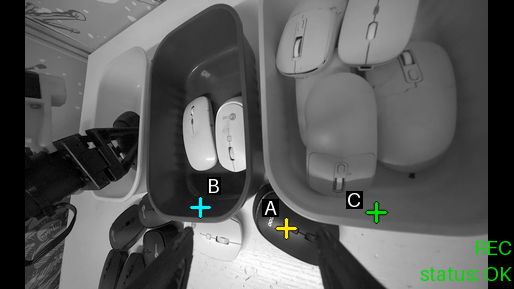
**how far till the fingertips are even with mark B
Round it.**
0.09 metres

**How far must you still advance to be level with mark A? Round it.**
0.05 metres

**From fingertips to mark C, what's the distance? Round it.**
0.10 metres

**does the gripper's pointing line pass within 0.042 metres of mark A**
no

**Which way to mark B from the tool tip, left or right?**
left

